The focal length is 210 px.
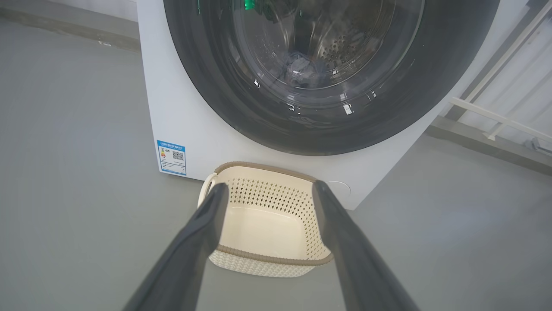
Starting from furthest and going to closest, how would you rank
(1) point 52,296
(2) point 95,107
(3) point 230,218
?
(2) point 95,107, (3) point 230,218, (1) point 52,296

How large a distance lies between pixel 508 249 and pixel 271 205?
88.8cm

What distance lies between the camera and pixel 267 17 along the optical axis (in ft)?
1.154

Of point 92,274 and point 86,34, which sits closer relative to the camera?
point 92,274

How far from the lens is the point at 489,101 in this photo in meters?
1.346

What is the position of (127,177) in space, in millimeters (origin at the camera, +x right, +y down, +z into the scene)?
(-382, 66, 538)

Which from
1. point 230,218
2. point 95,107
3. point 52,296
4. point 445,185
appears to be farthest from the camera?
point 445,185

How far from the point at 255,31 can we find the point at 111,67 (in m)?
0.883

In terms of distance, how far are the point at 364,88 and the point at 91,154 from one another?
700mm

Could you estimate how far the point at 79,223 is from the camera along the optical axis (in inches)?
16.75

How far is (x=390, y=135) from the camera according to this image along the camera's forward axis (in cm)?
40.1

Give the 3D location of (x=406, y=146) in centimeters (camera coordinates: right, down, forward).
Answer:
(29.4, -1.2, 47.3)

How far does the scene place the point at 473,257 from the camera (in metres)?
0.646

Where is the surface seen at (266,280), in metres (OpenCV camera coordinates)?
(-0.020, 0.274, 0.448)

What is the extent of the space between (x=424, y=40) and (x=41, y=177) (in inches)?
32.72

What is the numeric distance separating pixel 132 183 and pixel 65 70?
67.5 cm

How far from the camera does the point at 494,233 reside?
0.759 meters

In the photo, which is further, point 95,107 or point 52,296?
point 95,107

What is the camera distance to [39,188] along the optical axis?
0.450 meters

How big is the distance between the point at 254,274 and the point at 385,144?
389 mm

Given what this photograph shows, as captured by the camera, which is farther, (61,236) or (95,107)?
(95,107)

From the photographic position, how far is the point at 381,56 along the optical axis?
14.70 inches

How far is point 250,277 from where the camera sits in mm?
445
